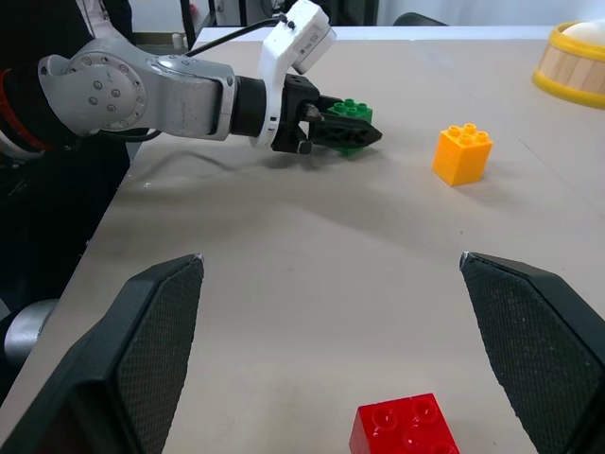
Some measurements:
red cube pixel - (404, 428)
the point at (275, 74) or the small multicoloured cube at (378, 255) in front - not visible
